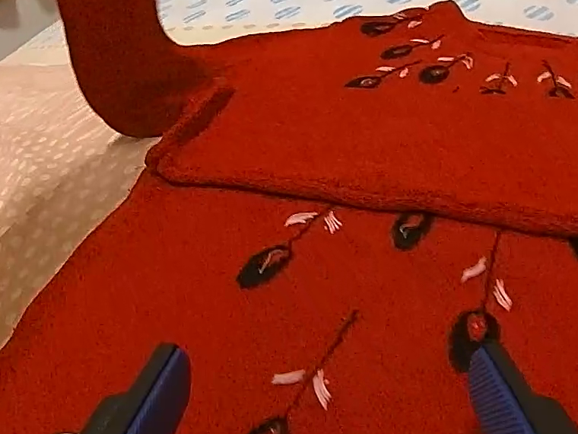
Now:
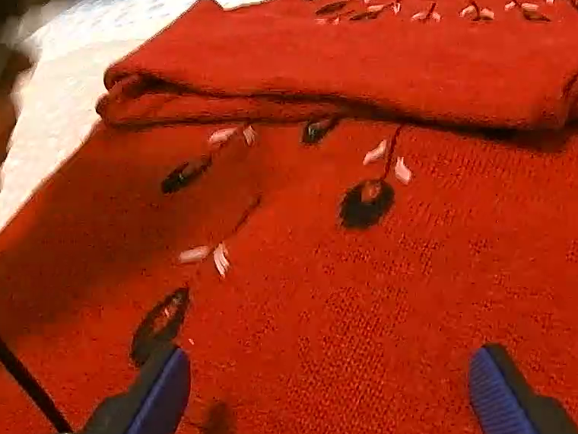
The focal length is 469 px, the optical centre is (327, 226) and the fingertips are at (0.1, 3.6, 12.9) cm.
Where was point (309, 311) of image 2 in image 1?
out of view
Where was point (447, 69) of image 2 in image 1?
[529, 157]
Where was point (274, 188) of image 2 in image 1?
[367, 301]
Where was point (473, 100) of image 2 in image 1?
[559, 204]
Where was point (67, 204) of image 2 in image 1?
[124, 279]
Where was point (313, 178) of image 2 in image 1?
[410, 294]
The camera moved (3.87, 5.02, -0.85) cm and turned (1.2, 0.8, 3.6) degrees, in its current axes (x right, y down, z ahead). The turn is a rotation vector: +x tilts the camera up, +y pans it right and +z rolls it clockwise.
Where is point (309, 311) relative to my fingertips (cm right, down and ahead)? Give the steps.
In image 1: out of view, so can't triangulate
Estimated depth ≈ 14.3 cm
Right of the camera = (x − centre x) × depth ÷ focal length = (309 − 327) × 14.3 ÷ 469 = -0.5 cm
Down from the camera = (y − centre y) × depth ÷ focal length = (311 − 226) × 14.3 ÷ 469 = 2.6 cm
From the fingertips = (right, down, depth) − fingertips = (-0.5, 2.6, 14.3) − (0.1, 3.6, 12.9) = (-0.6, -1.0, 1.4) cm
Between the fingers? no
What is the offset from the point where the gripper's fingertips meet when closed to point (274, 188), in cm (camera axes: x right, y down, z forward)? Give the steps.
In image 1: (367, 301)
Lens distortion: small
Corrected for the turn = (367, 301) rotated by (-1.2, -0.8, -3.6) degrees = (365, 309)
Disparity in y = 309 − 188 = 121 px
Pixels from centre = 309 − 226 = 83 px
Depth = (focal length × move down − pixels from centre × move ahead) ÷ disparity = (469 × 5.02 − 83 × (-0.85)) ÷ 121 = (2354.38 − (-70.55)) ÷ 121 = 2424.93 ÷ 121 = 20.0 cm
Right of the camera = (x − centre x) × depth ÷ focal length = (274 − 327) × 20.0 ÷ 469 = -2.3 cm
Down from the camera = (y − centre y) × depth ÷ focal length = (188 − 226) × 20.0 ÷ 469 = -1.6 cm
From the fingertips = (right, down, depth) − fingertips = (-2.3, -1.6, 20.0) − (0.1, 3.6, 12.9) = (-2.4, -5.2, 7.1) cm
Between the fingers? no
